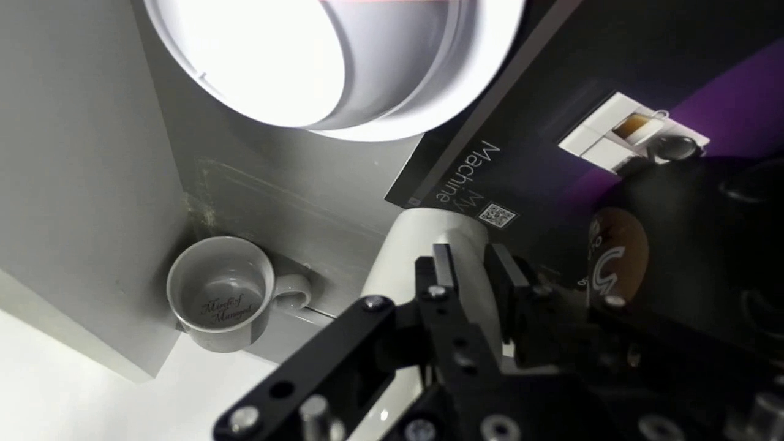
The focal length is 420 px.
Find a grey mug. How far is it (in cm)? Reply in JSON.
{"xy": [220, 288], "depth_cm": 44.9}
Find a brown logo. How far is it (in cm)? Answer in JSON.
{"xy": [618, 256], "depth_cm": 17.4}
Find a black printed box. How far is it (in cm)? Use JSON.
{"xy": [520, 122], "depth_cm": 18.6}
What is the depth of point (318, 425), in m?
0.087
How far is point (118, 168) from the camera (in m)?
0.249
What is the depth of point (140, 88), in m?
0.237
